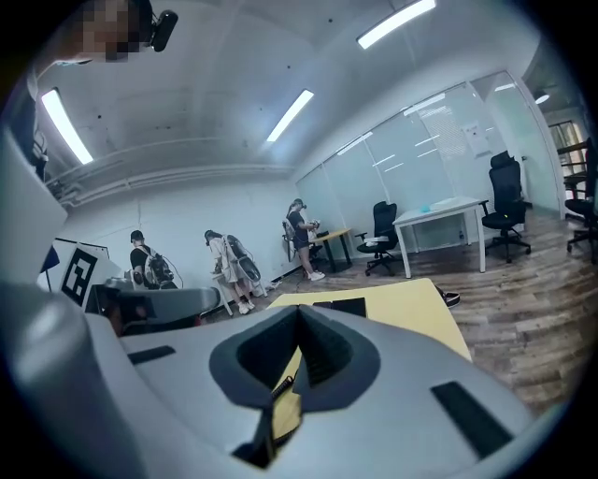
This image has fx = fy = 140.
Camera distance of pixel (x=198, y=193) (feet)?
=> 8.7 ft.
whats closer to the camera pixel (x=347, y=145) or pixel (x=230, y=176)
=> Pixel (x=347, y=145).
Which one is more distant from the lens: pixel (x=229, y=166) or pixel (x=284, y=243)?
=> Pixel (x=284, y=243).
